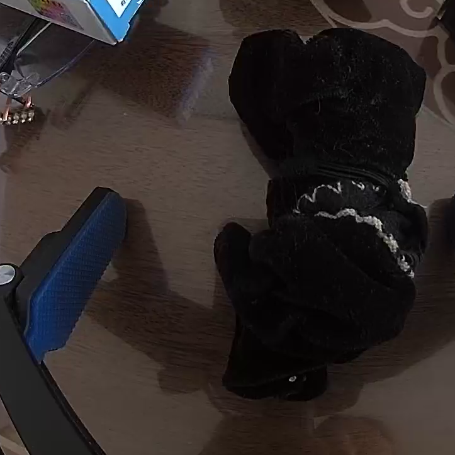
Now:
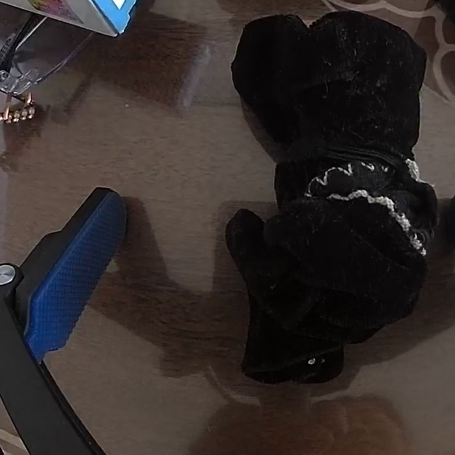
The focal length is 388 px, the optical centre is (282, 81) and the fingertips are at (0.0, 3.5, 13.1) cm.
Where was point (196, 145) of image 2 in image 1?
[191, 156]
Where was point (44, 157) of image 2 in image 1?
[42, 161]
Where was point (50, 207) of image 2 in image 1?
[44, 211]
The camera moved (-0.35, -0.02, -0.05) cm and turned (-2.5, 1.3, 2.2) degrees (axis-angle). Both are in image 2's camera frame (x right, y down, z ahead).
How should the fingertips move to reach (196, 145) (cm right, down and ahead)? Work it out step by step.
Same point in image 1: (191, 156)
Lens distortion: small
With the camera's turn undone = (191, 156) rotated by (2.5, -1.3, -2.2) degrees = (185, 143)
Parallax in x = 185 - 196 = -11 px
Pixels from centre = 185 - 282 = -97 px
Depth = (focal length × move right - pixels from centre × move ahead) / parallax = (388 × (-0.35) - (-97) × (-0.05)) / (-11) = (-135.8 - 4.85) / (-11) = -140.65 / (-11) = 12.8 cm
Right of the camera = (x - centre x) × depth / focal length = (196 - 282) × 12.8 / 388 = -2.8 cm
Down from the camera = (y - centre y) × depth / focal length = (145 - 81) × 12.8 / 388 = 2.1 cm
From the fingertips = (right, down, depth) - fingertips = (-2.8, 2.1, 12.8) - (0.0, 3.5, 13.1) = (-2.8, -1.4, -0.3) cm
If I closed now, would that point be between the fingertips? maybe
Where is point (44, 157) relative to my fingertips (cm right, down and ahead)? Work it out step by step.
Same point in image 1: (42, 161)
Lens distortion: too large to triangulate
Depth ≈ 12.2 cm
Right of the camera ≈ -8.8 cm
Down from the camera ≈ 2.8 cm
From the fingertips = (right, down, depth) - fingertips = (-8.8, 2.8, 12.2) - (0.0, 3.5, 13.1) = (-8.8, -0.7, -0.9) cm
If I closed now, would that point be between the fingertips? no
